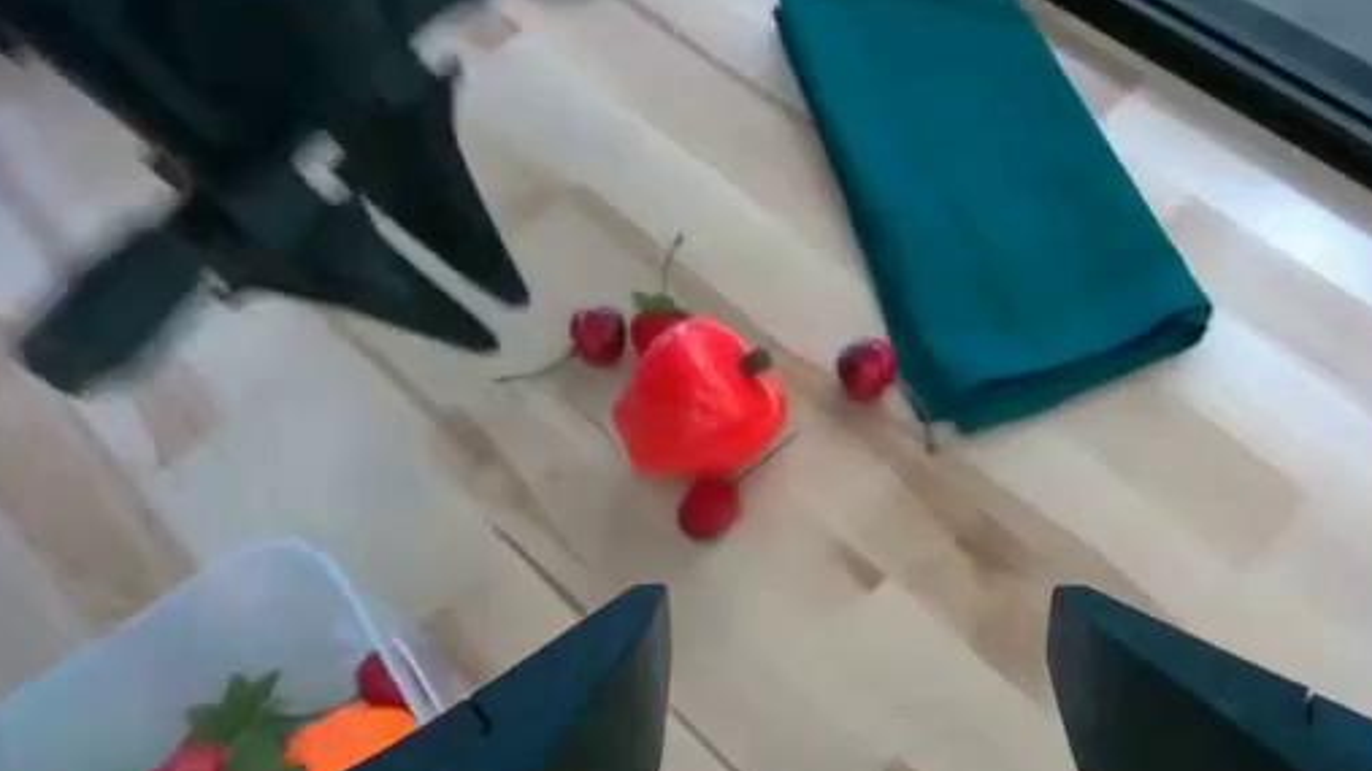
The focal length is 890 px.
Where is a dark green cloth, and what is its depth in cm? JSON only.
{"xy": [1035, 285], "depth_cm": 35.4}
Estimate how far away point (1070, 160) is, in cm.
37.9
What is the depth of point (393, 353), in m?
0.365
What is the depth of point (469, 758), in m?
0.063
